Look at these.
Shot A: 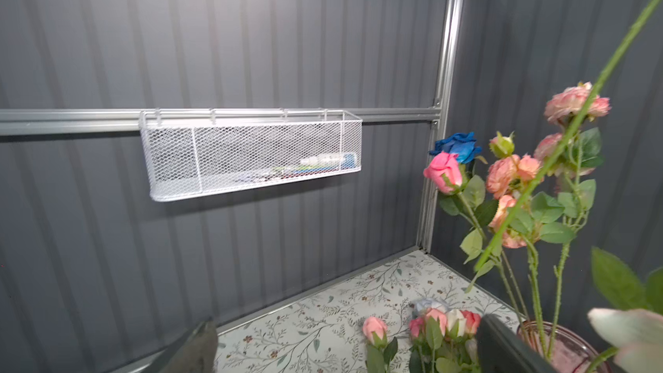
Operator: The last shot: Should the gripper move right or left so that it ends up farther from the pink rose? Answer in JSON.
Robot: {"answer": "left"}
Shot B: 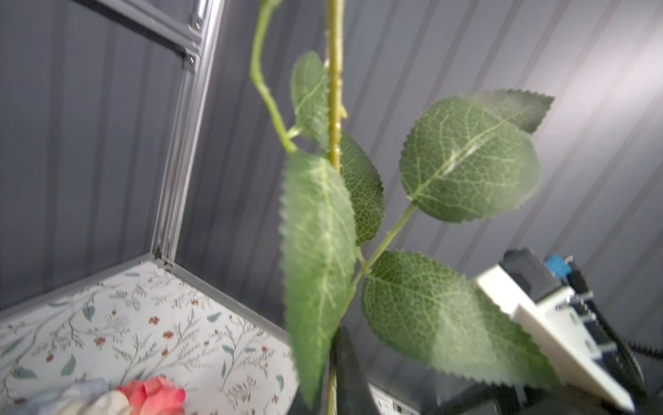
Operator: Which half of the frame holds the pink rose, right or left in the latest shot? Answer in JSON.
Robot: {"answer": "left"}
